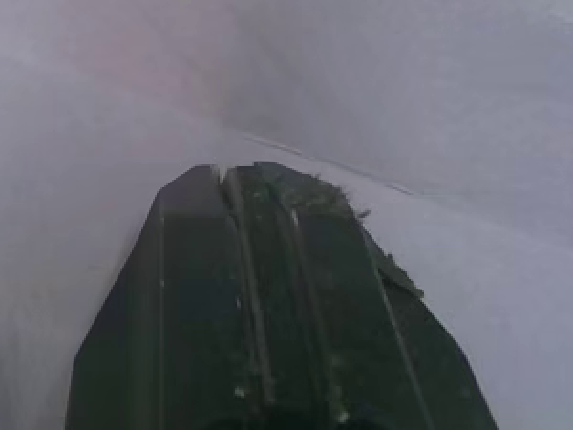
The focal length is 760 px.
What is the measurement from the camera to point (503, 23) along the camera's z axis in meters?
0.10

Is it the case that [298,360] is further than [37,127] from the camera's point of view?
No

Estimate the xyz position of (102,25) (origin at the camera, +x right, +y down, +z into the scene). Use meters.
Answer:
(-0.024, -0.025, 0.096)

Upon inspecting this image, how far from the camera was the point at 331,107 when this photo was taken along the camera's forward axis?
102 millimetres

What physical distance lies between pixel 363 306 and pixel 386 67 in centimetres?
4.4

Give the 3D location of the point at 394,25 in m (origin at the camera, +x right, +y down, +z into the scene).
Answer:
(0.014, -0.025, 0.102)

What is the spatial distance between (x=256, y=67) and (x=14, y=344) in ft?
0.15

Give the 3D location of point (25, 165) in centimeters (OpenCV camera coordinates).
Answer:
(-3.3, -0.6, 9.3)

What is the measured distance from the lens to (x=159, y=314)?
64mm

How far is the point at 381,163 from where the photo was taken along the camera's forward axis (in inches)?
4.09

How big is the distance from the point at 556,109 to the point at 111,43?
2.37 inches

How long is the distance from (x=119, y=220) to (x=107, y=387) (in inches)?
1.32

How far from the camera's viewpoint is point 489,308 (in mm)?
102

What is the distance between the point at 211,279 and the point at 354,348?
0.01 meters

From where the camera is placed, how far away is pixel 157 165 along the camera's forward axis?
0.318ft

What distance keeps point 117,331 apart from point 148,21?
0.05 metres

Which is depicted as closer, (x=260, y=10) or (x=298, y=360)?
(x=298, y=360)

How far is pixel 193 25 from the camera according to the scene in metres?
0.10

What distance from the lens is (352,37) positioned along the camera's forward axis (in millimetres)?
101

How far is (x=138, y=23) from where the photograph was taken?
0.10 m

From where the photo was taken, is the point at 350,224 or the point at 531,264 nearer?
the point at 350,224
